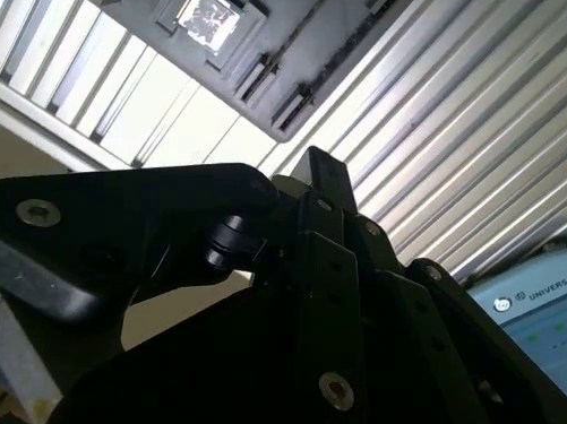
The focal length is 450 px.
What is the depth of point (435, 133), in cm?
37.0
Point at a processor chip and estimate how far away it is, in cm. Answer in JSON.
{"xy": [209, 17], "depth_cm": 31.0}
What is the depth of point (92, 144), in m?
0.377
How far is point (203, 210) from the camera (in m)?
0.096
